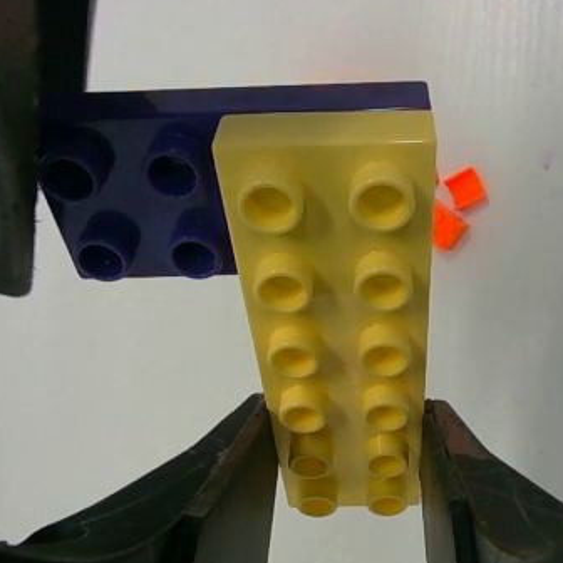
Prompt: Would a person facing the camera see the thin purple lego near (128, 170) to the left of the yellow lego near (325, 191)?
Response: No

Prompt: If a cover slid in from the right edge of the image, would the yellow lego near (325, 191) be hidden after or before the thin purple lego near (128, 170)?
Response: Before

